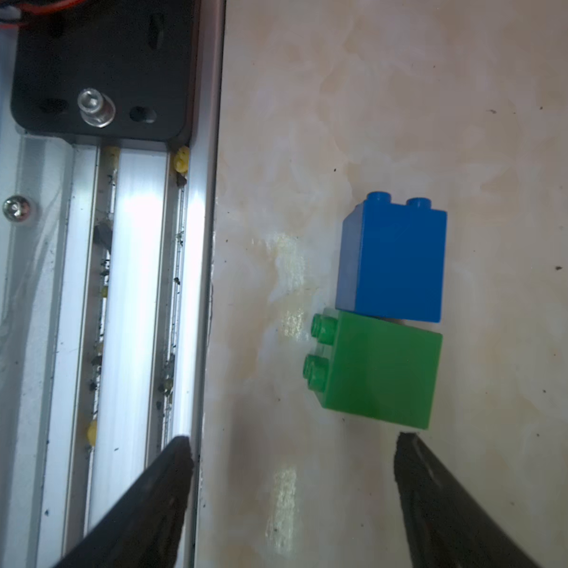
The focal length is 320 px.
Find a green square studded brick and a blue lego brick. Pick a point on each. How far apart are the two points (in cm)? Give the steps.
Green square studded brick: pixel (372, 363), depth ≈ 11.1 cm
Blue lego brick: pixel (394, 237), depth ≈ 11.4 cm
Offset across the image ≈ 4.2 cm
Depth offset = 11.4 - 11.1 = 0.3 cm
Total distance = sqrt(offset across the image^2 + depth offset^2) = sqrt(4.2^2 + 0.3^2) = 4.2 cm
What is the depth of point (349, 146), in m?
0.15
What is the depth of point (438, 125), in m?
0.15
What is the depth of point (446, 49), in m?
0.16
